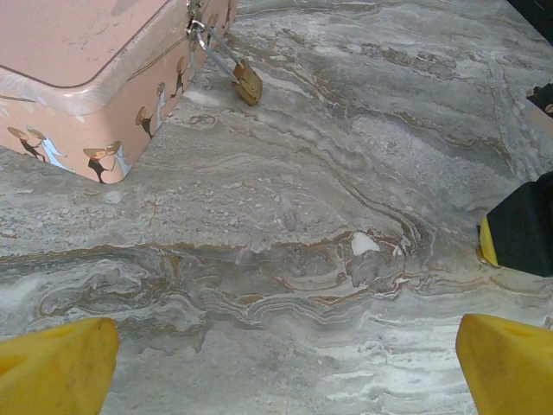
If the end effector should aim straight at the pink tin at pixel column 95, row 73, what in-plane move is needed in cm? 9.5 cm to the left / 6.0 cm up
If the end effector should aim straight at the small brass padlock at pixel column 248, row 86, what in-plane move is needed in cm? 3.1 cm to the left / 4.2 cm up
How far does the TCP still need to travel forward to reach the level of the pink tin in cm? 11.1 cm
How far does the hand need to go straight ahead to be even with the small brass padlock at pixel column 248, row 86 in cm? 22.7 cm
